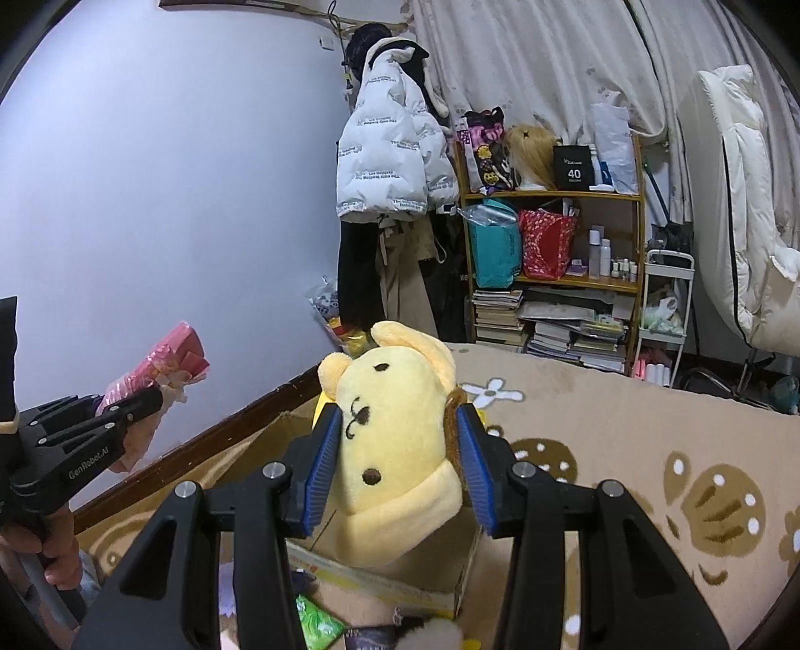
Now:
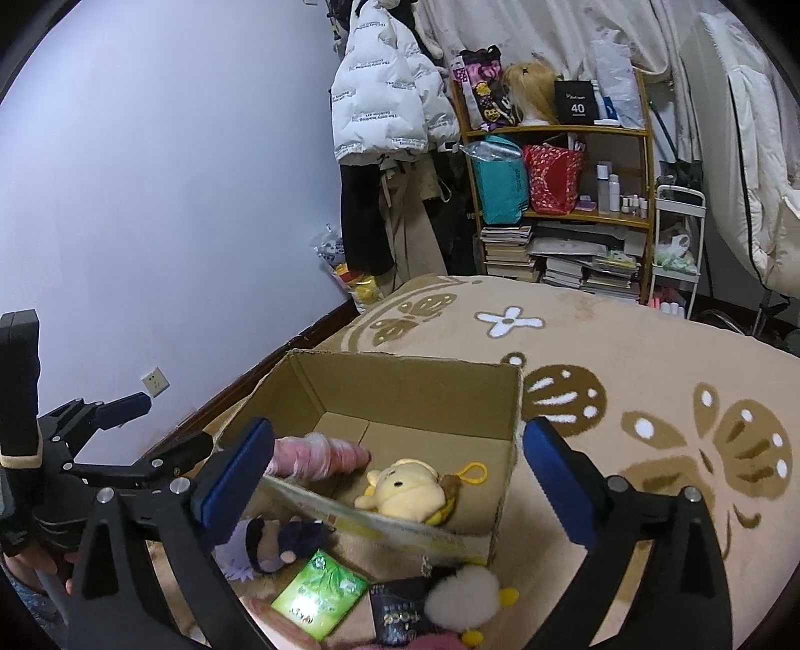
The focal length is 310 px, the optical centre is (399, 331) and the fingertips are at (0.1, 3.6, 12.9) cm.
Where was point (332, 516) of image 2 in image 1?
[314, 567]
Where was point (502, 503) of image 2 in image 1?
[465, 567]
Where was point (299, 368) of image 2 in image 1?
[291, 431]
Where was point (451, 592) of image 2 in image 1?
[419, 640]
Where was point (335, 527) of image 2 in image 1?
[315, 576]
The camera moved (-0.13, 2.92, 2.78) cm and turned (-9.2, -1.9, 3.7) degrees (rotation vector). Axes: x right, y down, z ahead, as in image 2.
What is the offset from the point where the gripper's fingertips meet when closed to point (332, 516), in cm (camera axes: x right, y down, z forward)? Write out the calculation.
In image 1: (314, 567)
Lens distortion: too large to triangulate
Depth by eye ≈ 21.5 cm
Right of the camera ≈ -5.4 cm
Down from the camera ≈ 15.1 cm
Offset = (right, down, depth) − fingertips = (-5.4, 15.1, 21.5) − (0.1, 3.6, 12.9) = (-5.5, 11.5, 8.6) cm
Would the fingertips close on that exact spot? no
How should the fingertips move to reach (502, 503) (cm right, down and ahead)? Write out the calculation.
In image 1: (465, 567)
Lens distortion: too large to triangulate
Depth by eye ≈ 15.2 cm
Right of the camera ≈ 6.0 cm
Down from the camera ≈ 10.0 cm
Offset = (right, down, depth) − fingertips = (6.0, 10.0, 15.2) − (0.1, 3.6, 12.9) = (5.9, 6.4, 2.3) cm
Would the fingertips close on that exact spot? no
